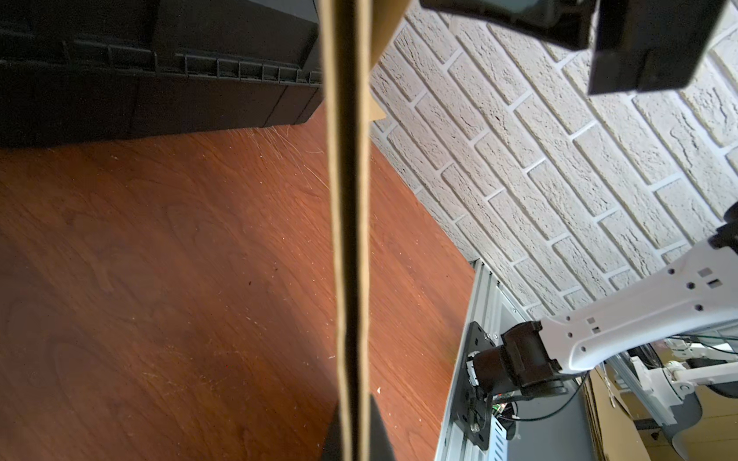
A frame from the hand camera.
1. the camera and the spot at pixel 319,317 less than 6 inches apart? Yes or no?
no
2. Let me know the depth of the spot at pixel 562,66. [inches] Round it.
about 21 inches
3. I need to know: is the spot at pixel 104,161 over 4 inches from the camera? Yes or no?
yes
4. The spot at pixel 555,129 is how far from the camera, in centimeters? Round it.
about 58 centimeters
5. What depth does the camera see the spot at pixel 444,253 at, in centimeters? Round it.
about 63 centimeters
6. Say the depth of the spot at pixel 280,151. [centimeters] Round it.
about 44 centimeters
